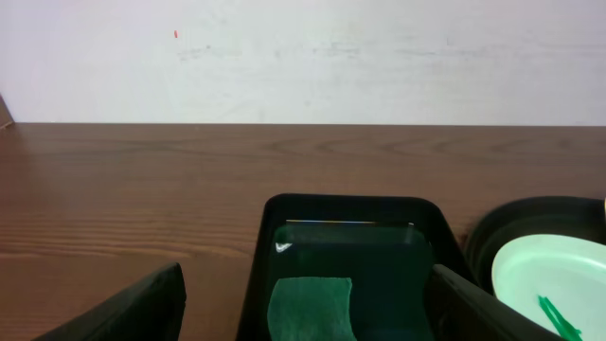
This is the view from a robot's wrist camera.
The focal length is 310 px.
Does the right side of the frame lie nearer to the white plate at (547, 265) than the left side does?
Yes
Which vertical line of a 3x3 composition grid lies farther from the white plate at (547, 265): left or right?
Left
